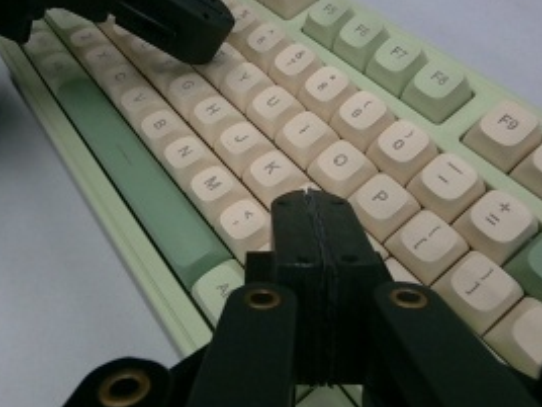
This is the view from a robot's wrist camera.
The breadth of the space bar at (193, 250) is about 0.7 inches.
